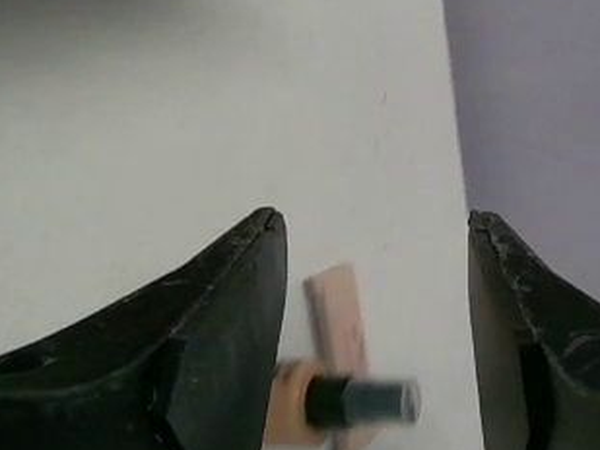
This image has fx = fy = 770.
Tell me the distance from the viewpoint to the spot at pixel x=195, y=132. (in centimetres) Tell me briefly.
From where the picture was taken, the spot at pixel x=195, y=132 is about 36.1 centimetres away.
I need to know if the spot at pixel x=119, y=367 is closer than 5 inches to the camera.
yes
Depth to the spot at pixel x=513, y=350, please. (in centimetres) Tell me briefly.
From where the picture was taken, the spot at pixel x=513, y=350 is about 8.1 centimetres away.
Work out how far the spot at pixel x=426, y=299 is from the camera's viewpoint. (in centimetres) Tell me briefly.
Measured from the camera, the spot at pixel x=426, y=299 is 59.5 centimetres away.
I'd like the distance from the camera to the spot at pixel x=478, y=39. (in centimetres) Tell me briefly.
The camera sees the spot at pixel x=478, y=39 at a depth of 74.9 centimetres.
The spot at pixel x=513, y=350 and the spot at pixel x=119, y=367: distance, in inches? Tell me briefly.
distance from the spot at pixel x=513, y=350 to the spot at pixel x=119, y=367 is roughly 1.6 inches
